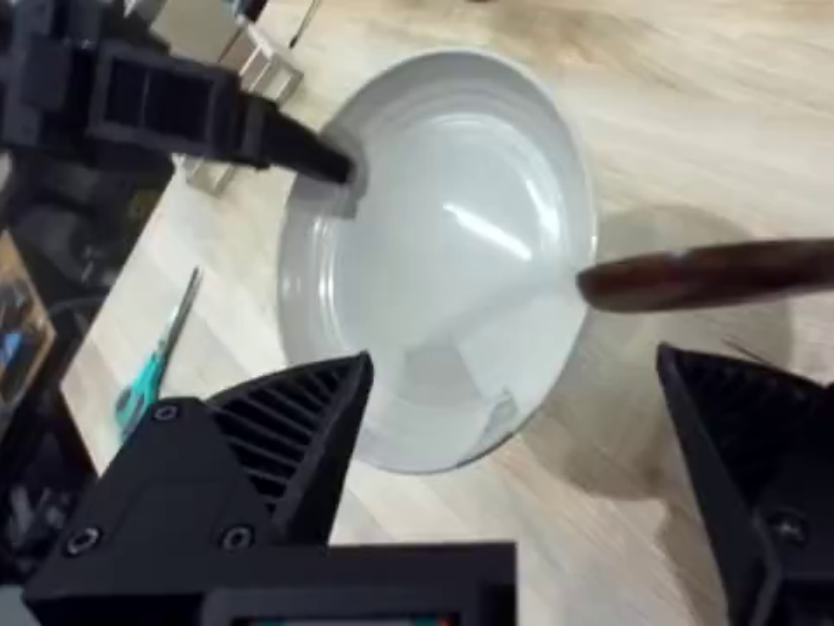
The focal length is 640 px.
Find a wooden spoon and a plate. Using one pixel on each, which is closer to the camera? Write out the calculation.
Wooden spoon: at (760, 270), depth ≈ 12.2 cm
Plate: at (435, 254), depth ≈ 29.5 cm
Depths: 12.2 < 29.5
Answer: wooden spoon
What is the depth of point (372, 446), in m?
0.265
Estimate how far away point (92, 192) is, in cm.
325.3
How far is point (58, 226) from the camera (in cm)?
339.4
